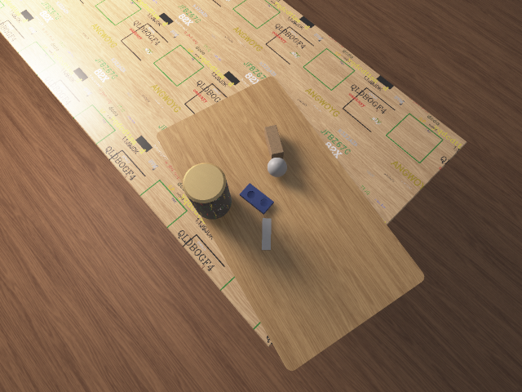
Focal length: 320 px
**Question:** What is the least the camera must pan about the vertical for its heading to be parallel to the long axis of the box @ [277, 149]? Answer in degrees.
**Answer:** 12°

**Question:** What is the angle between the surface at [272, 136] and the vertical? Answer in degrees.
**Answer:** 89°

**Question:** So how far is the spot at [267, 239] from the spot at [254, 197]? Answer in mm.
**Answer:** 88 millimetres

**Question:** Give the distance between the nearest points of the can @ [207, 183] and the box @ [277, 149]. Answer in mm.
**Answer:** 111 millimetres

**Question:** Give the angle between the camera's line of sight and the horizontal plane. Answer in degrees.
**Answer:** 70°

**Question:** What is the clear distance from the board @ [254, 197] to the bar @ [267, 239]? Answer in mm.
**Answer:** 8 millimetres

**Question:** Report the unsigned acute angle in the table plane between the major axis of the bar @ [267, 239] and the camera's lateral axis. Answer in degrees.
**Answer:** 89°

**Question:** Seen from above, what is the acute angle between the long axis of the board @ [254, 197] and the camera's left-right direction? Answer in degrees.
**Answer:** 40°

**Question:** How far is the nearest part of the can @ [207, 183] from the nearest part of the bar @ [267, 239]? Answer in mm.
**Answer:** 67 millimetres

